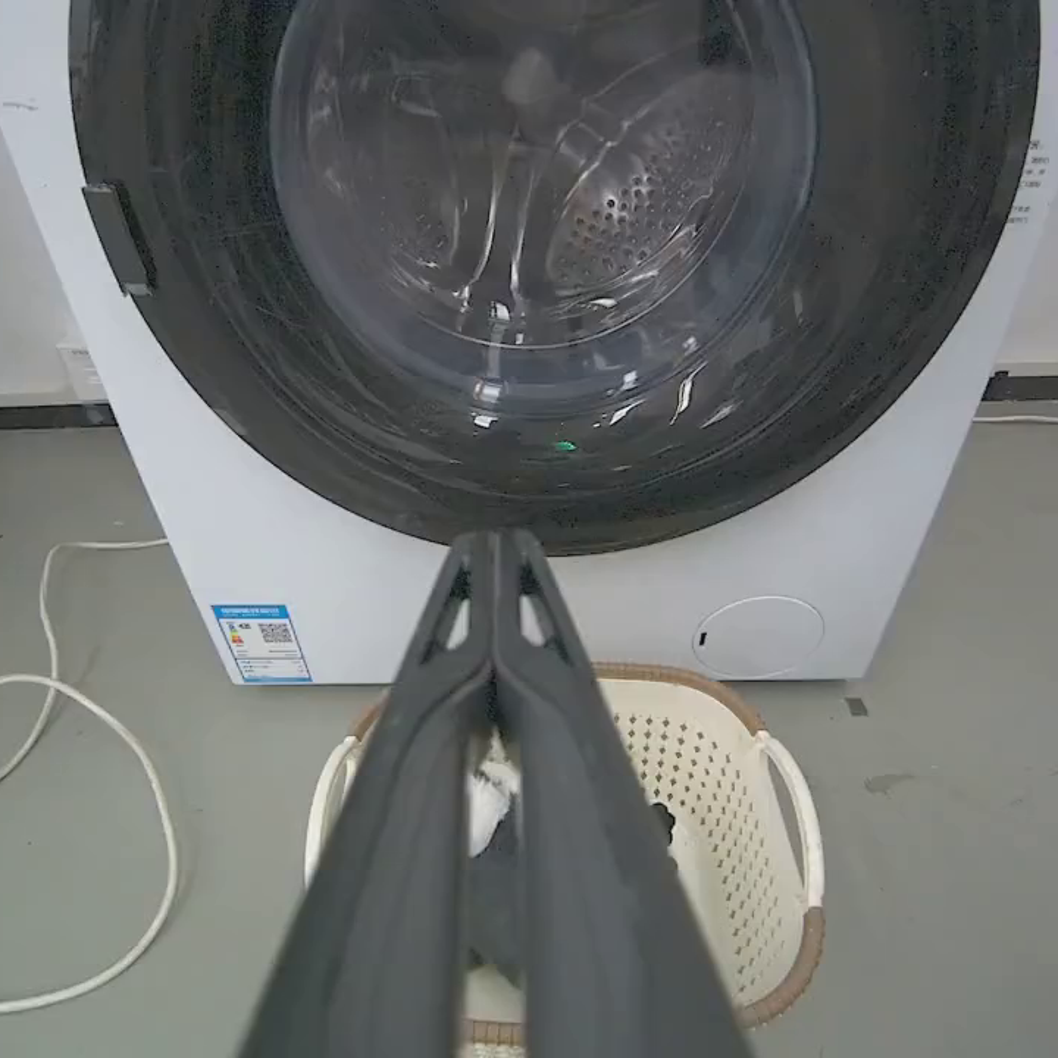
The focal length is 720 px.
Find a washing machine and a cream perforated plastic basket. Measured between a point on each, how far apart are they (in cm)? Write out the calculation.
Washing machine: pixel (556, 266), depth: about 47.8 cm
Cream perforated plastic basket: pixel (700, 744), depth: about 54.5 cm
Gap in the image plane: about 35.9 cm
Depth gap = 54.5 - 47.8 = 6.7 cm
Total distance = sqrt(gap in the image plane^2 + depth gap^2) = sqrt(35.9^2 + 6.7^2) = 36.5 cm
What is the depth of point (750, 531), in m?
0.558
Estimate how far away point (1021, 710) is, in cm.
67.2
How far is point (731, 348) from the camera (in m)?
0.447
